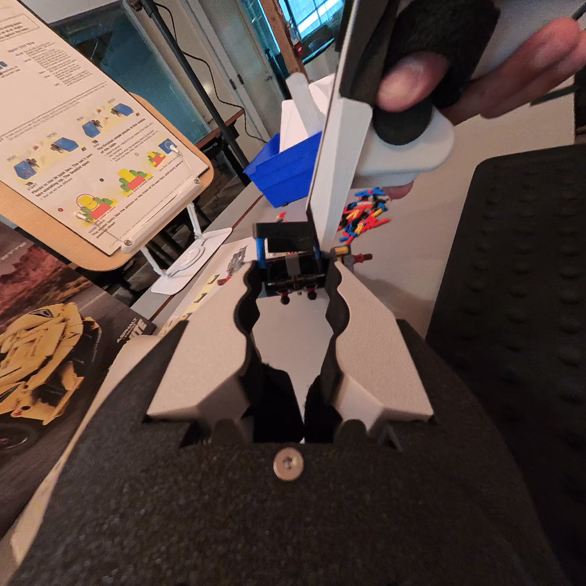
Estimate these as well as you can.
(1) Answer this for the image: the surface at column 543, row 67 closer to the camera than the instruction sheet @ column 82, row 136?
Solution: Yes
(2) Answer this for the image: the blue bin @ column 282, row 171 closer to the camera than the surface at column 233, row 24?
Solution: Yes
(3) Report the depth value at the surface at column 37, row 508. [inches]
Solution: 11.9 inches, roughly.
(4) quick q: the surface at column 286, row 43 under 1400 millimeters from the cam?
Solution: No
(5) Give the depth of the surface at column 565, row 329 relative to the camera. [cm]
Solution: About 14.7 centimeters from the camera.
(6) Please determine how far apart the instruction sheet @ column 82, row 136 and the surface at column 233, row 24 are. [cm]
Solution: I get 602.8 centimeters.
